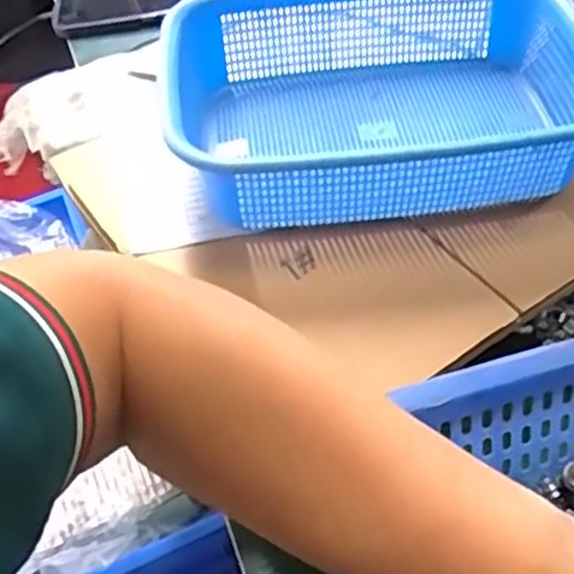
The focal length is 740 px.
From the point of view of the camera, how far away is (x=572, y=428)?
38.3 centimetres

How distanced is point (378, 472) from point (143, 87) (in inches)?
19.94

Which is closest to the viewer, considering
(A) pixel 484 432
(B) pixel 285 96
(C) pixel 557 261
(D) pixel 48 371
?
(D) pixel 48 371

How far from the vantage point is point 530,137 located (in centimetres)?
41.9

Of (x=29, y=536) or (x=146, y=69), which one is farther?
(x=146, y=69)

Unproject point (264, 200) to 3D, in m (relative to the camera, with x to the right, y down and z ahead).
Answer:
(-0.014, -0.053, 0.453)

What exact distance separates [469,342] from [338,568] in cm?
17.7

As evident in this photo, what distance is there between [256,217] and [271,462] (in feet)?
0.713

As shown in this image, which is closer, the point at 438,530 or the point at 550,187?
the point at 438,530

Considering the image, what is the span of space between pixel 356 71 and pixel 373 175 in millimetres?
181

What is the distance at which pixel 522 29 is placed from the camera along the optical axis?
22.04 inches

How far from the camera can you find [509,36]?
1.860 ft

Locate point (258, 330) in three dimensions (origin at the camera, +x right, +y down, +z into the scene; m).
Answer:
(-0.012, 0.018, 0.307)

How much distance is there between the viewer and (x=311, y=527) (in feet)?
0.913

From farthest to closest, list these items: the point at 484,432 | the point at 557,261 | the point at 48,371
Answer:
1. the point at 557,261
2. the point at 484,432
3. the point at 48,371

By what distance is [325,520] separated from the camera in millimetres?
275

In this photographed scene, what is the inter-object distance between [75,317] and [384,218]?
0.248 meters

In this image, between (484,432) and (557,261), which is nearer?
(484,432)

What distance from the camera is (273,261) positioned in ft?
1.535

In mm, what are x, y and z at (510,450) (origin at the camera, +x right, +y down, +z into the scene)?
(117, 86, 381)

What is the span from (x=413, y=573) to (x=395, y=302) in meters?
0.196

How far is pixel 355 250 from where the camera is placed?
1.550 feet

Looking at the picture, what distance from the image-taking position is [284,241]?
1.573ft
